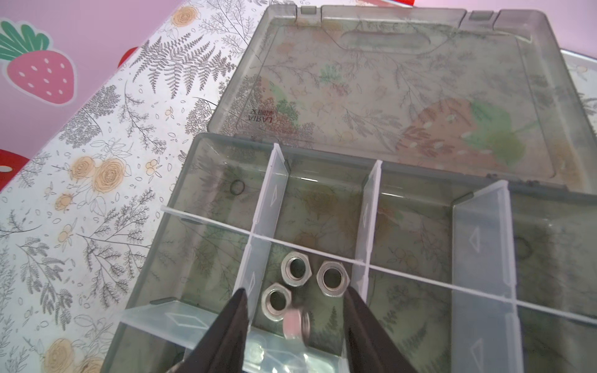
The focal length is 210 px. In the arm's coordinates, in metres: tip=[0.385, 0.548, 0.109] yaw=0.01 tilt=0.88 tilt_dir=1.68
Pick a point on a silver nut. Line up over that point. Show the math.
Silver nut: at (297, 272)
Going straight down, the gripper lands at: (307, 292)
Error right in the image ≈ -0.008 m
Error up in the image ≈ 0.014 m
Image right, in the arm's axes = (cos(yaw), sin(yaw)) = (cos(0.01), sin(0.01)) = (1.000, 0.010)
Image up, in the arm's axes = (-sin(yaw), cos(yaw)) = (-0.010, 1.000)
Move = error right · image right + error up · image up = -0.008 · (1.000, 0.010) + 0.014 · (-0.010, 1.000) = (-0.008, 0.014) m
New position = tip + move = (0.385, 0.548) + (-0.008, 0.014) = (0.377, 0.562) m
Distance to move = √((-0.008)² + 0.014²) = 0.016 m
Lined up before moving (within 0.02 m)? 0.016 < 0.02, so yes
